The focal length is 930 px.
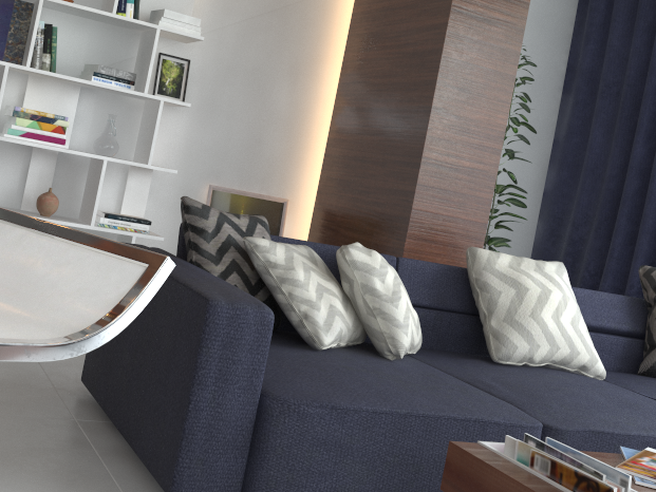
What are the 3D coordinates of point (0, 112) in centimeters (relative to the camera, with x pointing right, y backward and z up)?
(-169, -470, 68)

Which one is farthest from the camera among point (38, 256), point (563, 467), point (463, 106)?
point (463, 106)

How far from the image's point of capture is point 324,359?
2653 millimetres

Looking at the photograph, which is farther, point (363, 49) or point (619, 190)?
point (619, 190)

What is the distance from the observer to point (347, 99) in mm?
5273

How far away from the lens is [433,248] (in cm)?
460

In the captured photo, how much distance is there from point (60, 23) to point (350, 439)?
3.29m

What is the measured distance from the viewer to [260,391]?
2.24m

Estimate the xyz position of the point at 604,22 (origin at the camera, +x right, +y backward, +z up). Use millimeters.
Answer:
(1756, -5895, 1418)

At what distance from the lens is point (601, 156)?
576 cm

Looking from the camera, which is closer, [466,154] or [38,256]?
[38,256]

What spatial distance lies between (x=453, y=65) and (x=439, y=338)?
1.61 meters

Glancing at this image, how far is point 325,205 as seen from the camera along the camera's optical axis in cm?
531

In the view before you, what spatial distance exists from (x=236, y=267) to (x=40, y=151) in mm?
2353

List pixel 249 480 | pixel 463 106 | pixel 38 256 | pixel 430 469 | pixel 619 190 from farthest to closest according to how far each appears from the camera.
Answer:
pixel 619 190 → pixel 463 106 → pixel 430 469 → pixel 249 480 → pixel 38 256

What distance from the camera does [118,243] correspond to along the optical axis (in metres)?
0.87

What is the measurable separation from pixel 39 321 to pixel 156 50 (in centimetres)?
442

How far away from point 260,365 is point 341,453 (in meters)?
0.30

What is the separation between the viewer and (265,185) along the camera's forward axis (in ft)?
17.8

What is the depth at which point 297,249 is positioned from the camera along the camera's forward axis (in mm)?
2975

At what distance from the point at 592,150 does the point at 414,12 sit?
169 centimetres

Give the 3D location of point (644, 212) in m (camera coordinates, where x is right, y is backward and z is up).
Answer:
(1.78, -5.33, 0.19)
